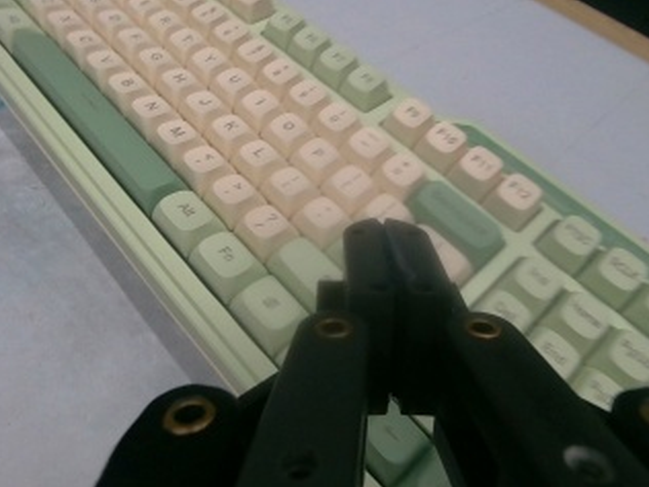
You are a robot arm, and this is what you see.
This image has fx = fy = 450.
Of the surface at (x=257, y=200) and the surface at (x=395, y=134), is the latter farther from the camera? Return a boolean.
=> True
Give the depth of the surface at (x=150, y=235) relative to the camera. Give it in cm.
=> 16.0 cm or so.
From this vantage point, how far off is the surface at (x=422, y=463)? Give it in cm.
=> It's roughly 11.9 cm from the lens.
what depth is the surface at (x=469, y=338) at
Give it in cm.
=> I'd estimate 7.0 cm.
Less than 10 cm from the camera: is that where the surface at (x=128, y=190) is? Return a boolean.
=> False
Guess how far the surface at (x=150, y=42) is from the lens. Give it in cm.
=> Maybe 21.3 cm.
